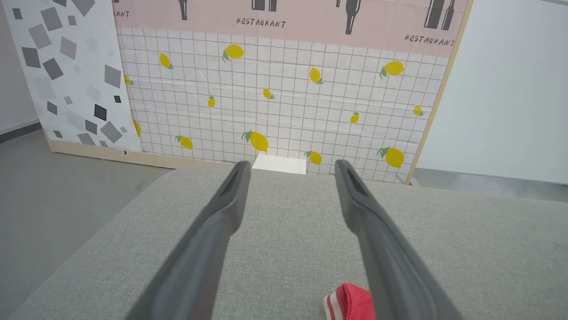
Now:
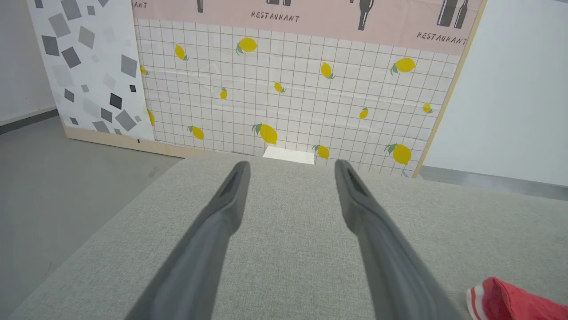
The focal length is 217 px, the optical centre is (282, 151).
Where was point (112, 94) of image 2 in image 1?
[96, 105]
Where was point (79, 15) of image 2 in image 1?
[59, 25]
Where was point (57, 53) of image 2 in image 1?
[38, 65]
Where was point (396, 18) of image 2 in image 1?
[383, 22]
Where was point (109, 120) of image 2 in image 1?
[94, 132]
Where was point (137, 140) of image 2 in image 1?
[124, 152]
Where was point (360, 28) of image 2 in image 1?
[347, 32]
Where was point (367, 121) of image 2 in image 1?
[358, 125]
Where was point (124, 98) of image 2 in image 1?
[109, 109]
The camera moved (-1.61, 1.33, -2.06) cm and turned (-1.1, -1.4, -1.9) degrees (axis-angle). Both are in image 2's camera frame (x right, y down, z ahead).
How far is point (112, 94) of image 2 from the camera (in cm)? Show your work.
In image 1: (96, 105)
Lens distortion: too large to triangulate
Depth ≈ 99.7 cm
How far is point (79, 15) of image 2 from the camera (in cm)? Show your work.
In image 1: (59, 25)
Lens distortion: too large to triangulate
Depth ≈ 84.7 cm
